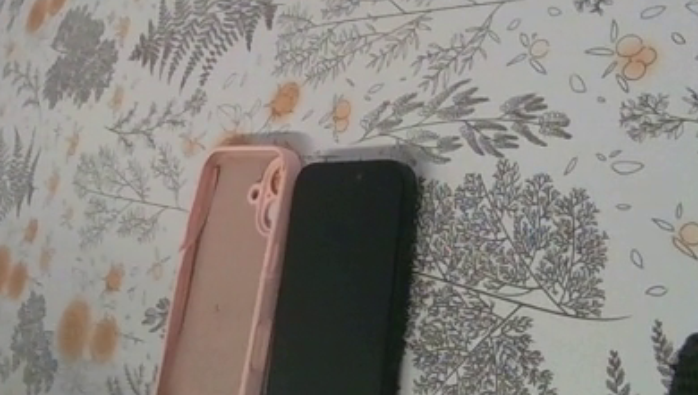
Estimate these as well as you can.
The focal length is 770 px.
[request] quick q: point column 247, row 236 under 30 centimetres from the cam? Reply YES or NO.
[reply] NO
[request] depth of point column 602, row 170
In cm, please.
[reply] 28.5 centimetres
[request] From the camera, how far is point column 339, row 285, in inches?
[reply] 13.7 inches
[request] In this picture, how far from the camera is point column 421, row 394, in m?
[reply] 0.318 metres
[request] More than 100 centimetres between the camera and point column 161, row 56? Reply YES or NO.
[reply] NO
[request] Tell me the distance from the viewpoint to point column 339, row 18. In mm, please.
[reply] 397 millimetres
